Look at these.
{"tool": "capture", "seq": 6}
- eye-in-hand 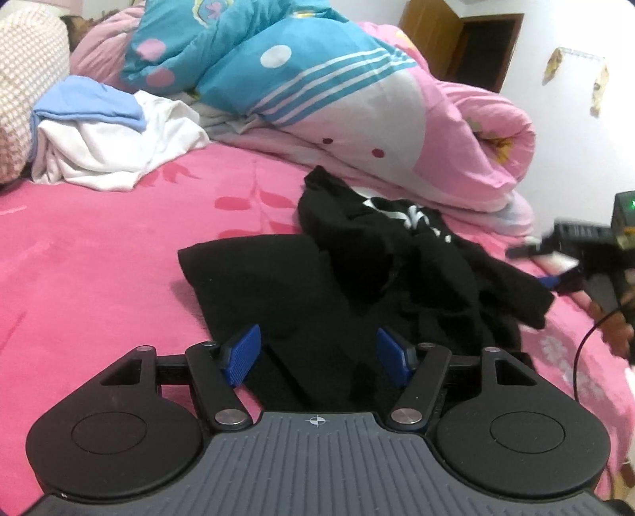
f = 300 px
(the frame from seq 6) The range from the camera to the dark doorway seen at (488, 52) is 1.628 m.
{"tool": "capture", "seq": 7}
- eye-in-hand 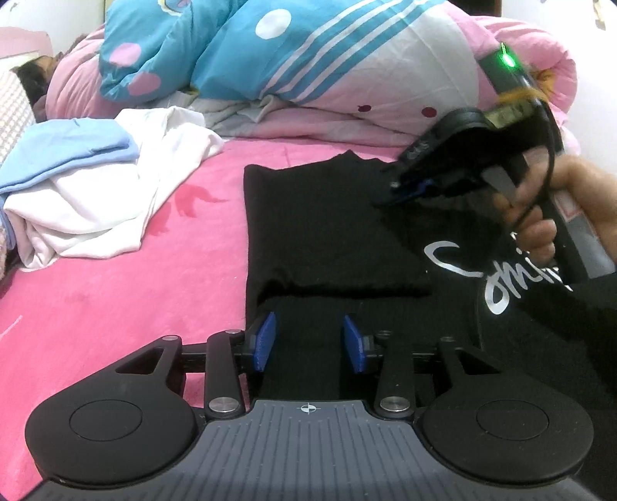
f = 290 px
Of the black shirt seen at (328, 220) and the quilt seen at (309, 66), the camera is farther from the quilt.
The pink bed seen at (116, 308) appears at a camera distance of 0.153 m.
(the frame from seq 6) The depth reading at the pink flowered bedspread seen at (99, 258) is 0.161 m.
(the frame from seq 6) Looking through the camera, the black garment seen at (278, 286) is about 0.159 m away.
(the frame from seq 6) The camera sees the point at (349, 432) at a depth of 0.057 m.
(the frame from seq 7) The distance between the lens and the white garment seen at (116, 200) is 0.221 m.
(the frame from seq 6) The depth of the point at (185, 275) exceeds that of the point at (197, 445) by 0.103 m.
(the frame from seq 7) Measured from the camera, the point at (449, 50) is 0.258 m away.
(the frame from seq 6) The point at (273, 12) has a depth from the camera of 0.449 m.
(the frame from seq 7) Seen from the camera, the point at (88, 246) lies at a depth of 0.197 m.
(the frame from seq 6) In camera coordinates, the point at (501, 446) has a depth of 0.046 m.
